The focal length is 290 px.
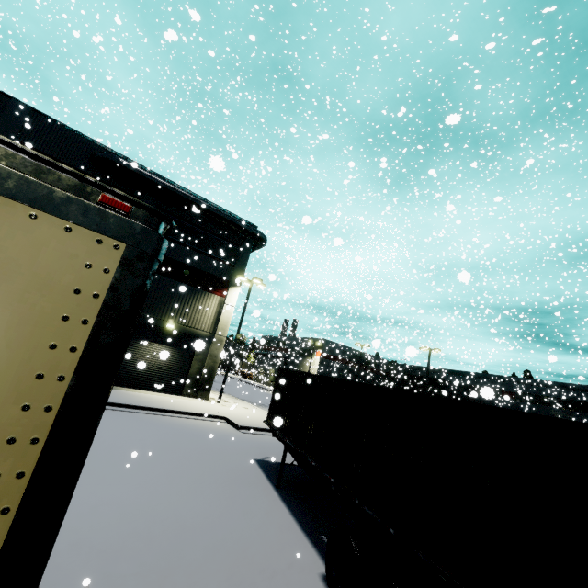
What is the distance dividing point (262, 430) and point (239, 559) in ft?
37.8

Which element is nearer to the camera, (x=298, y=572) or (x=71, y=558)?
(x=71, y=558)

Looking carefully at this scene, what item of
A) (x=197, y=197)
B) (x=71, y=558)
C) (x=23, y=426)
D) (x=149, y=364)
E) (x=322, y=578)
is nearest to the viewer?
(x=23, y=426)

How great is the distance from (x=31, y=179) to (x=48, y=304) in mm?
515

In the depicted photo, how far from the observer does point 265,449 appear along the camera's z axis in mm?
13352

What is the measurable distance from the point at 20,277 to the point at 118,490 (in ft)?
26.2

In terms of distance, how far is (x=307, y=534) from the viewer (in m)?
6.89

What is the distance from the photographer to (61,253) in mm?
1245

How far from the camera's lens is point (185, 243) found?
22500mm

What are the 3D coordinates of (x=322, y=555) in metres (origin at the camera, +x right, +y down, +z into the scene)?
(0.59, 5.49, 6.17)

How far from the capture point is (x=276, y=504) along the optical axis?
804cm

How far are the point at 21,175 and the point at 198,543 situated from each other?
22.6 ft

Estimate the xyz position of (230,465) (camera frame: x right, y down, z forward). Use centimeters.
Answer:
(-223, 598, 1027)

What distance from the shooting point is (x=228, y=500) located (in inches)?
301

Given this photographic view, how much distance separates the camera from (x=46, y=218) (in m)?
1.23

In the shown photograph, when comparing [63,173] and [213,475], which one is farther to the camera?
[213,475]

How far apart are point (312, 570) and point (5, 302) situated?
7.07m

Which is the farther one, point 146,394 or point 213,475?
point 146,394

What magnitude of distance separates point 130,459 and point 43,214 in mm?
9965

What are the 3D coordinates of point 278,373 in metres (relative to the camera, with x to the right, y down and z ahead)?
(-0.63, 3.32, 12.27)

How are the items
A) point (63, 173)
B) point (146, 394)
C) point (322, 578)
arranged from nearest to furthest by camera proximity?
point (63, 173), point (322, 578), point (146, 394)

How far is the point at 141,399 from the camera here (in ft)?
55.0

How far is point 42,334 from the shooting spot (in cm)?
119
